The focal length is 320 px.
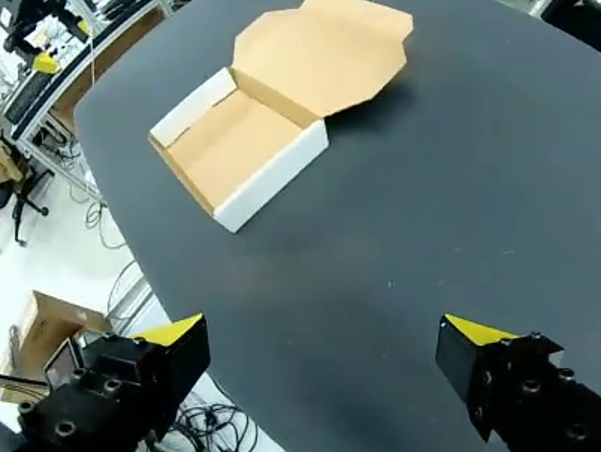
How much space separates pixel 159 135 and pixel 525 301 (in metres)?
0.471

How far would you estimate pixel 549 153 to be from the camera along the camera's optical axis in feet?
0.830

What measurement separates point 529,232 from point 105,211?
1862 millimetres

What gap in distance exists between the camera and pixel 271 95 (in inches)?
14.06

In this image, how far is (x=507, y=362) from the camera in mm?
63

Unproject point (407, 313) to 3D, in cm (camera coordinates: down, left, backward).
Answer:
(7.3, -8.7, -24.3)

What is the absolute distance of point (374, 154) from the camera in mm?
313

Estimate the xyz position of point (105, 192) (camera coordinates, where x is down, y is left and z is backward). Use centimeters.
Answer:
(-4.9, 30.8, -42.5)

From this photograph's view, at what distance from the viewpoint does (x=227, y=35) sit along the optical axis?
516 millimetres

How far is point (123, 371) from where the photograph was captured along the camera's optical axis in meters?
0.068

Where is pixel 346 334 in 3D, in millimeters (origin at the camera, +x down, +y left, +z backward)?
(91, -37, -251)

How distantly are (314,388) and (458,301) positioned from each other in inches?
5.52

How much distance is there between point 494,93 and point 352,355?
1.089 ft

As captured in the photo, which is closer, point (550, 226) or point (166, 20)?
point (550, 226)

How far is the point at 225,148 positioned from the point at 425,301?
0.287m

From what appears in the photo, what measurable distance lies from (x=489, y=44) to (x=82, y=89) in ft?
5.366

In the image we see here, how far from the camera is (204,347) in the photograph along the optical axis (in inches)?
4.43

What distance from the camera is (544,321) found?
0.200 m

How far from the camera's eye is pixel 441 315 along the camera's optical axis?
9.20 inches

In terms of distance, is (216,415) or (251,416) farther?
(216,415)

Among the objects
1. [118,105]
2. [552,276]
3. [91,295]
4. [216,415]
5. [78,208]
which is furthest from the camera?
[78,208]

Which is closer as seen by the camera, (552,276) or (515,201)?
(552,276)

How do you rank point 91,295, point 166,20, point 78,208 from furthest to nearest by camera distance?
1. point 78,208
2. point 91,295
3. point 166,20
